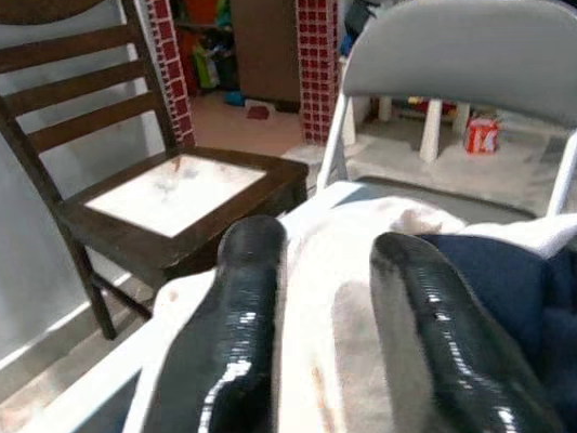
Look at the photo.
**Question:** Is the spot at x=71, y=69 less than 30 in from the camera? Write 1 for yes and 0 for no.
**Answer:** 0

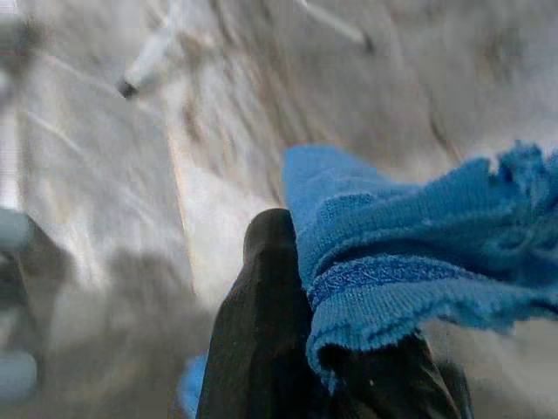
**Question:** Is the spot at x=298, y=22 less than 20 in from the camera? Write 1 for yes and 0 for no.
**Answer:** 0

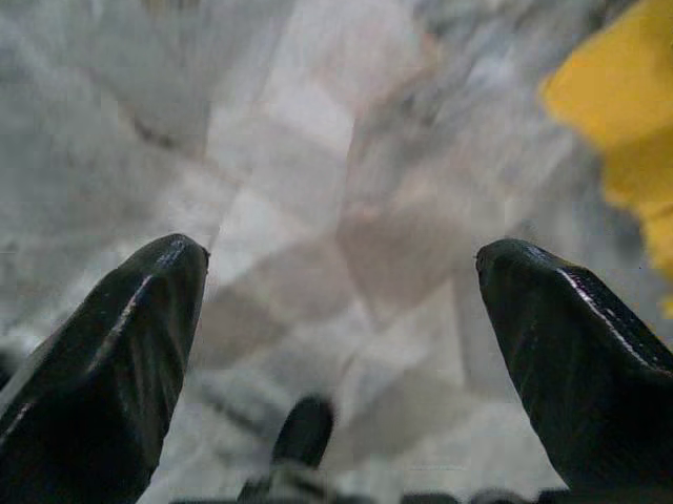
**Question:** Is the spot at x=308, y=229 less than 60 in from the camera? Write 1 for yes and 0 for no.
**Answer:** 1

